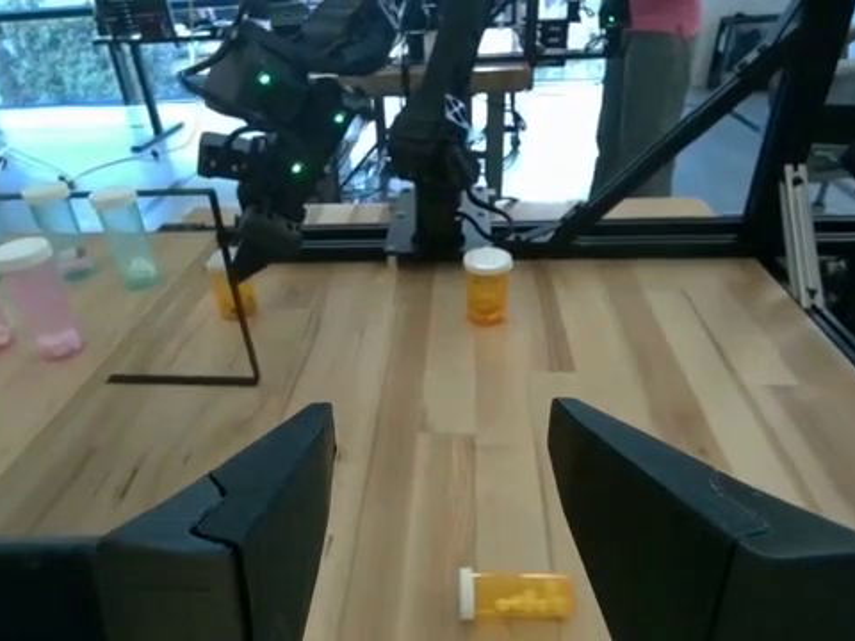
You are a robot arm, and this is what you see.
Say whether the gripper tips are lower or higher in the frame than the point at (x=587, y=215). Lower.
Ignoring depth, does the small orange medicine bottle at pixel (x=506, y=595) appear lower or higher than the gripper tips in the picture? Lower.
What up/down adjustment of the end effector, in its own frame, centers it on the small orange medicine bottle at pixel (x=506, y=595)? Down: 19.5 centimeters.
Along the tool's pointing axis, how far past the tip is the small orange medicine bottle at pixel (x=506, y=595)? 15.4 centimeters.
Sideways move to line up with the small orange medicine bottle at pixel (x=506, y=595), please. Right: 5.6 centimeters.
